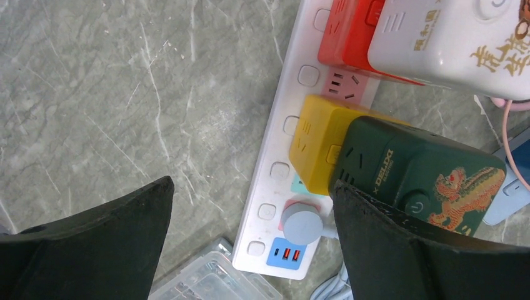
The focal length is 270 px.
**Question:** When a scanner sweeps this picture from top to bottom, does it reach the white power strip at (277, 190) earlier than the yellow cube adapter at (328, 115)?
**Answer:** no

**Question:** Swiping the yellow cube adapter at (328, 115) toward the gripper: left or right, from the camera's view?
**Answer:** left

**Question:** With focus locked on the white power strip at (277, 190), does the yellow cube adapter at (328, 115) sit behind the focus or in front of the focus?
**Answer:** in front of the focus

